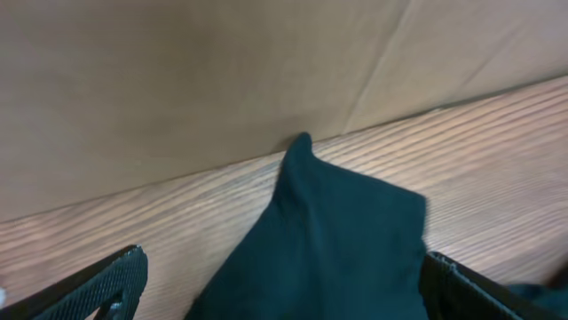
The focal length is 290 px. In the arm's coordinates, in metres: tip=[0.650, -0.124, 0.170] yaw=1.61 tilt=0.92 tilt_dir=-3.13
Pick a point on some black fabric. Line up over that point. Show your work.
Black fabric: pixel (324, 262)
Going straight down, the gripper lands at: (276, 287)
Gap right in the image ≈ 0.041 m
Gap up in the image ≈ 0.019 m
Image right, in the arm's axes = (cos(yaw), sin(yaw)) = (cos(1.61), sin(1.61)) = (-0.039, 0.999)
Image up, in the arm's axes = (-sin(yaw), cos(yaw)) = (-0.999, -0.039)
Move = gap right * image right + gap up * image up = 0.041 * (-0.039, 0.999) + 0.019 * (-0.999, -0.039) = (-0.021, 0.040) m
Target = tip + move = (0.650, -0.124) + (-0.021, 0.040) = (0.629, -0.084) m
Distance to move = sqrt((-0.021)^2 + 0.040^2) = 0.045 m
Already lined up (within 0.02 m)? 0.045 >= 0.02, so no
